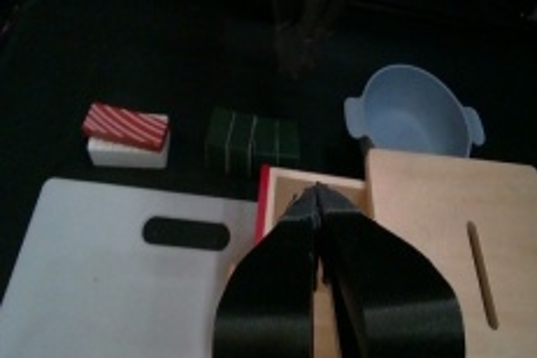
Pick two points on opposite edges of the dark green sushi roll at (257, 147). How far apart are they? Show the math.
Real size ≈ 9.6 cm
Endpoints: (205, 138), (299, 155)
Size in pixels = √((299 − 205)² + (155 − 138)²) = 96 px
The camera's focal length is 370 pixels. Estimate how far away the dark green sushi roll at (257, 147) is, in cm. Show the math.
Distance from the camera = focal length × real size / size in pixels = 370 × 9.6 / 96 = 37.0 cm
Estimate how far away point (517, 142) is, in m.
0.484
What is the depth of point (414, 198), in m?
0.271
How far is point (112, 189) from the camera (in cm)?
35.7
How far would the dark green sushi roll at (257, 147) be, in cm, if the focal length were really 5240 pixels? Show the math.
Distance from the camera = focal length × real size / size in pixels = 5240 × 9.6 / 96 = 524.0 cm
